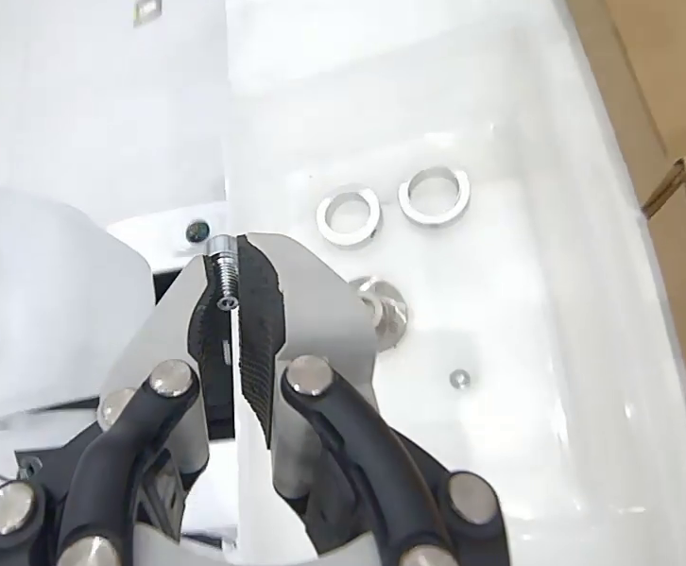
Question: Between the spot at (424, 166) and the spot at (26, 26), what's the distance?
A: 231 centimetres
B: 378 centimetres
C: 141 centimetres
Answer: A

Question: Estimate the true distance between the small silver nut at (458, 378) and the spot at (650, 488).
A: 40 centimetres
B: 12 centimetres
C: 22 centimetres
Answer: B

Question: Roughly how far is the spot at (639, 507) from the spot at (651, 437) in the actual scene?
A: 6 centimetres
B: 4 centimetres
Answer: B

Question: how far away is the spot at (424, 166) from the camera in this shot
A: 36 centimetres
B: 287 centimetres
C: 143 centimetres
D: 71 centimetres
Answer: A

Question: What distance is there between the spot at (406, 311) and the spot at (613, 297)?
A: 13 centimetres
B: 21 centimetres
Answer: A

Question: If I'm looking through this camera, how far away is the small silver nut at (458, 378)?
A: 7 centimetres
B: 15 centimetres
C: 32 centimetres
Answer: C

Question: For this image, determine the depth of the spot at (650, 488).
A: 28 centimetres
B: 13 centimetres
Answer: A

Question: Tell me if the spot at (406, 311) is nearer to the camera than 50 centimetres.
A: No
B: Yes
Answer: B

